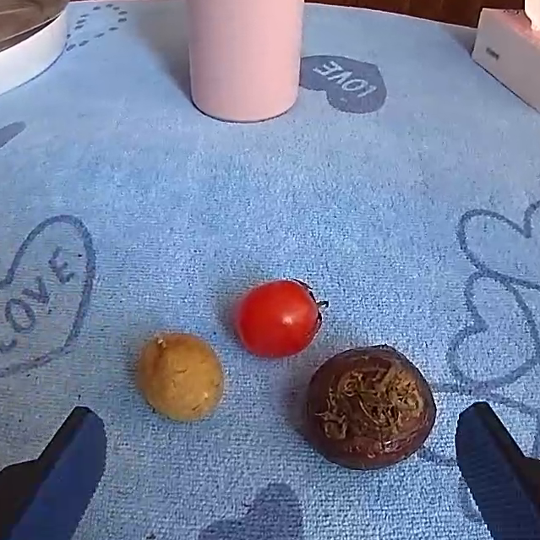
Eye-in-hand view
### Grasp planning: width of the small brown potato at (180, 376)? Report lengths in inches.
1.0 in

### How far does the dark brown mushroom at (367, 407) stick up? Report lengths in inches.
0.8 in

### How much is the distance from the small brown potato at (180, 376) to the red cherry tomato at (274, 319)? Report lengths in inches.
1.4 in

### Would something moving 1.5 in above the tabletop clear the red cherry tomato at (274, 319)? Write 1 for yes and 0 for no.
1

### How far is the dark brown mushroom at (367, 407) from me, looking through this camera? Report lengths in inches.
5.7 in

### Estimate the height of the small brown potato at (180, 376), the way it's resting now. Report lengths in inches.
0.8 in

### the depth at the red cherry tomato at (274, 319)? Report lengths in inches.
6.5 in

